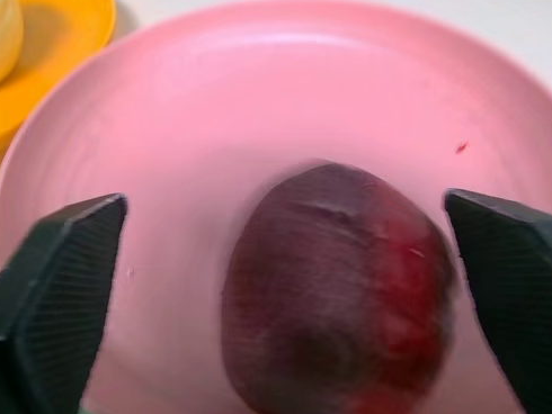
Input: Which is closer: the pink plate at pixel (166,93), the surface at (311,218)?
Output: The surface at (311,218)
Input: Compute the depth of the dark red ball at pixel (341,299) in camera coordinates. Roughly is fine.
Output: About 4 in
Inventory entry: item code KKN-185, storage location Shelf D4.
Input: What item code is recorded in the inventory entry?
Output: The recorded item code is KKN-185.
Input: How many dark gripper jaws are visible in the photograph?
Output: Two jaws.
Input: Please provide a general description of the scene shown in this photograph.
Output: A rounded, dark red object with a brighter red band rests on a pink plate, with a dark gripper jaw on either side of the view. At the upper left, part of an orange-yellow dish holding a pale yellow object is visible. The surface in the background is whitish.
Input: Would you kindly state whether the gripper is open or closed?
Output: The gripper is open.
